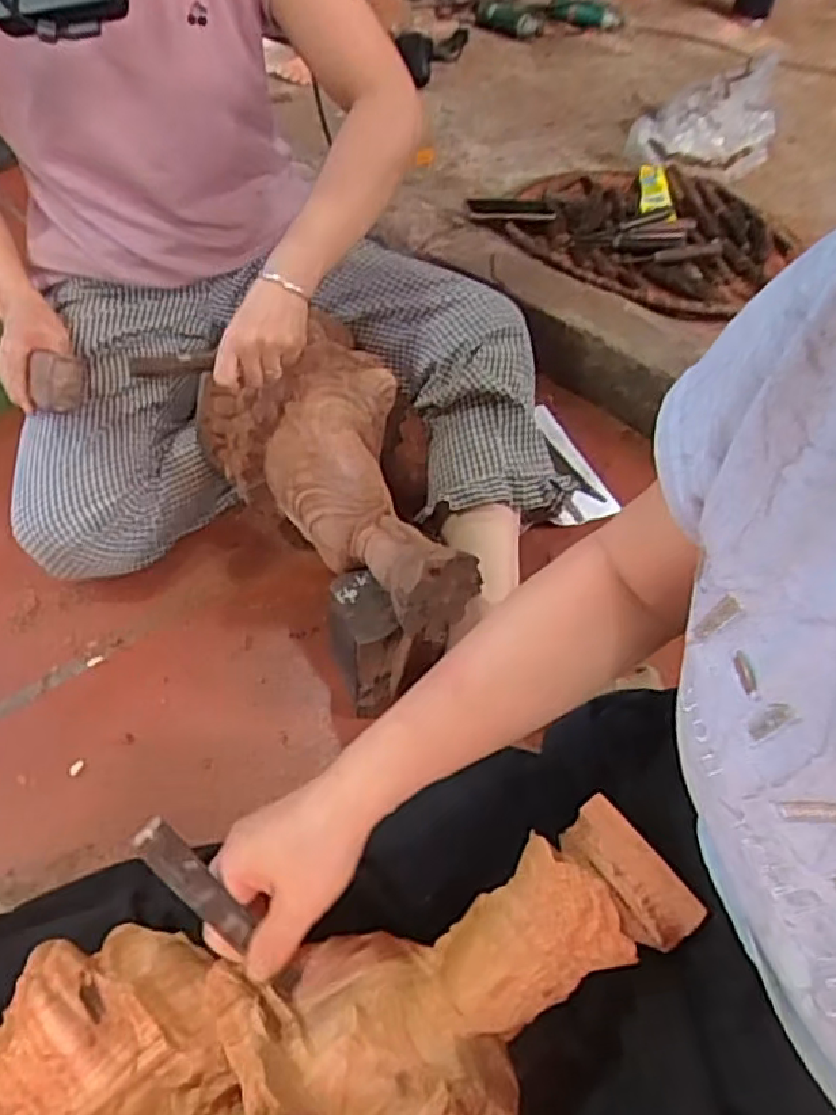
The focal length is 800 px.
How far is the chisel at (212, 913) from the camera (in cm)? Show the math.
Edges: (141, 828), (294, 989)
Real size ≈ 12.3 cm
Size in pixels = sqrt((294 - 141)^2 + (989 - 828)^2) = 222 px
Depth = focal length * real size / size in pixels = 800 * 12.3 / 222 = 44.3 cm
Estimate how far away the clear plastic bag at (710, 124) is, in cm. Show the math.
Edges: (626, 154), (772, 90)
Real size ≈ 31.7 cm
Size in pixels = sqrt((772 - 626)^2 + (154 - 90)^2) = 159 px
Depth = focal length * real size / size in pixels = 800 * 31.7 / 159 = 159.5 cm
